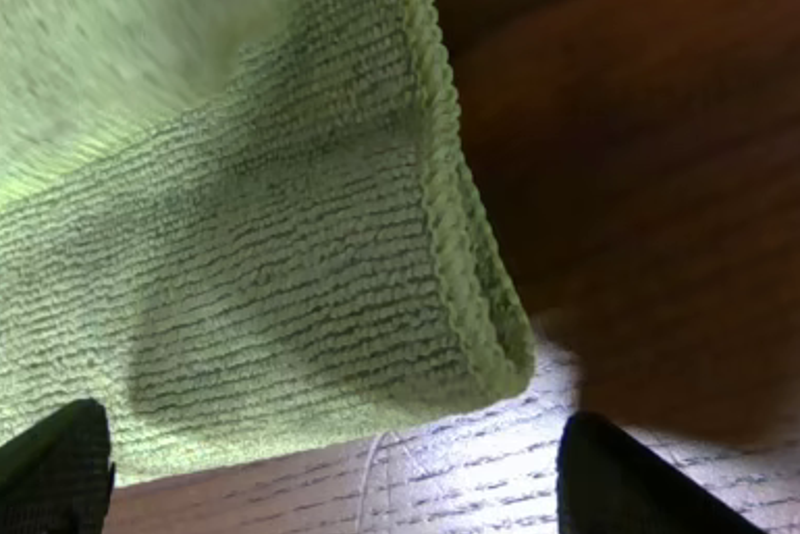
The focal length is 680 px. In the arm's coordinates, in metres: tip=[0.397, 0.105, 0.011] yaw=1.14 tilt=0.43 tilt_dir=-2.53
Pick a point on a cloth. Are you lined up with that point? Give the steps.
Cloth: pixel (73, 173)
Spot straight below the gripper: (341, 446)
Offset right in the image ≈ -0.055 m
Offset up in the image ≈ 0.035 m
Image right, in the arm's axes = (cos(yaw), sin(yaw)) = (cos(1.14), sin(1.14)) = (0.418, 0.909)
Image up, in the arm's axes = (-sin(yaw), cos(yaw)) = (-0.909, 0.418)
Move = offset right × image right + offset up × image up = -0.055 × (0.418, 0.909) + 0.035 × (-0.909, 0.418) = (-0.055, -0.035) m
Target = tip + move = (0.397, 0.105) + (-0.055, -0.035) = (0.342, 0.070) m
Distance to move = √((-0.055)² + (-0.035)²) = 0.065 m
Lined up (within 0.02 m)? 0.065 ≥ 0.02, so no
